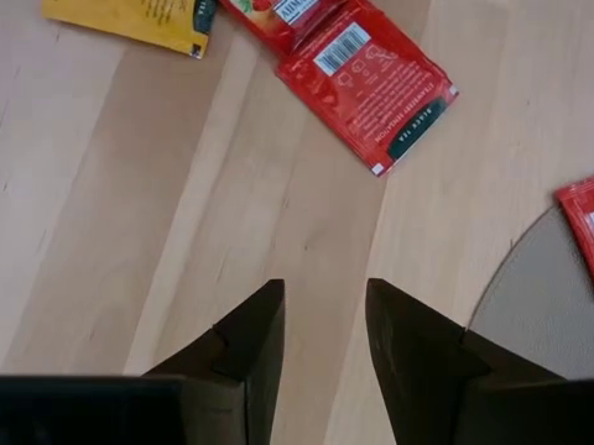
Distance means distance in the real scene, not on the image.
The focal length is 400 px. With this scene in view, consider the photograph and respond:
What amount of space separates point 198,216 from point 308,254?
5.4 cm

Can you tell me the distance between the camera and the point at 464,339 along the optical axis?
0.231 feet

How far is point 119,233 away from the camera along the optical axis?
0.177 metres

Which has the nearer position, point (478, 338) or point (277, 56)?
point (478, 338)

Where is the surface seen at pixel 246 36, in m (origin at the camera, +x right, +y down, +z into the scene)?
(-0.025, -0.094, 0.203)

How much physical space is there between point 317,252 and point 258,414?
0.127 meters

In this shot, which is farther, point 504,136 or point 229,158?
point 504,136

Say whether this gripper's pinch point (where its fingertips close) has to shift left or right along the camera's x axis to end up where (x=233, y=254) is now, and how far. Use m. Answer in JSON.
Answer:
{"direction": "left", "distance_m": 0.038}

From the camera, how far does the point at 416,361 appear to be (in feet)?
0.248

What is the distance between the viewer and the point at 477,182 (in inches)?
8.25

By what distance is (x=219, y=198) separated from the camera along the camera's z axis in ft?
0.613

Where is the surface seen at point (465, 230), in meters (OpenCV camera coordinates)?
(0.086, 0.004, 0.204)

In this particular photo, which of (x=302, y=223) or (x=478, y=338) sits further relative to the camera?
(x=302, y=223)

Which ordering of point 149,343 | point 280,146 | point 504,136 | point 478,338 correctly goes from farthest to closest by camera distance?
point 504,136 → point 280,146 → point 149,343 → point 478,338

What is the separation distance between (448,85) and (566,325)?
138 millimetres

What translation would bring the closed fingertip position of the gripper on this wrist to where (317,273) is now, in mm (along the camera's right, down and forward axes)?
(0, 4, 79)

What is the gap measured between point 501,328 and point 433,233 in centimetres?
5.8

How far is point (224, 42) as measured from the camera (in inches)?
7.88

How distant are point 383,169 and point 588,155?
12.3cm

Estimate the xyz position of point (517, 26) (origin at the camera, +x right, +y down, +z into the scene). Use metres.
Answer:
(0.126, -0.112, 0.229)

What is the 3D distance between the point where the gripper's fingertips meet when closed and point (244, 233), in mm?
85

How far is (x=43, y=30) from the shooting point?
0.186 metres

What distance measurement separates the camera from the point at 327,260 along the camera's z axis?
19.0 cm

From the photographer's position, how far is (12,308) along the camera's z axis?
16.5cm

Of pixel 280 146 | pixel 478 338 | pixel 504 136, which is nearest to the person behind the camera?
pixel 478 338

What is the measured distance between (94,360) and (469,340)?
0.510 ft

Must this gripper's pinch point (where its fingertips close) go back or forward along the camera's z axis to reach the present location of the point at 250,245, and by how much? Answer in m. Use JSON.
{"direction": "forward", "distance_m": 0.076}
